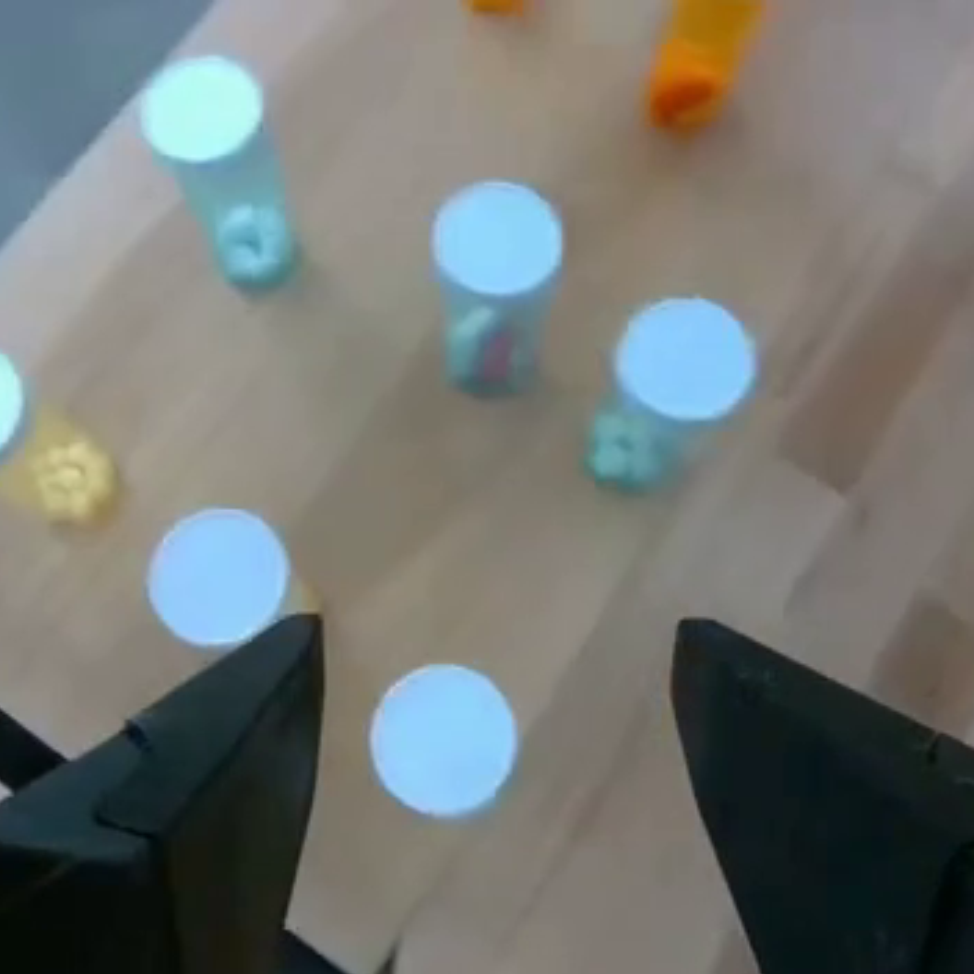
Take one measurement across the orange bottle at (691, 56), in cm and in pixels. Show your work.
True span ≈ 2.2 cm
Edge pixels: (661, 46), (737, 72)
Span in the image = √((737 − 661)² + (72 − 46)²) = 80 px
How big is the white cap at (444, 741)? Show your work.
True span ≈ 2.7 cm
Edge pixels: (444, 665), (444, 817)
Span in the image = 817 − 665 = 152 px
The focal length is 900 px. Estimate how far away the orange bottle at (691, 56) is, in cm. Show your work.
Distance = focal length × true span ÷ span in the image = 900 × 2.2 ÷ 80 = 24.8 cm
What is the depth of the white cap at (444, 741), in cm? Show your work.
Distance = focal length × true span ÷ span in the image = 900 × 2.7 ÷ 152 = 16.0 cm
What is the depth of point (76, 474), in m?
0.223
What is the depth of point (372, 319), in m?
0.248
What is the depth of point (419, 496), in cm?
23.7
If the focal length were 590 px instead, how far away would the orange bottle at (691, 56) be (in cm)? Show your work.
Distance = focal length × true span ÷ span in the image = 590 × 2.2 ÷ 80 = 16.2 cm
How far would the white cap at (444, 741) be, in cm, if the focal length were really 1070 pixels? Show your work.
Distance = focal length × true span ÷ span in the image = 1070 × 2.7 ÷ 152 = 19.0 cm
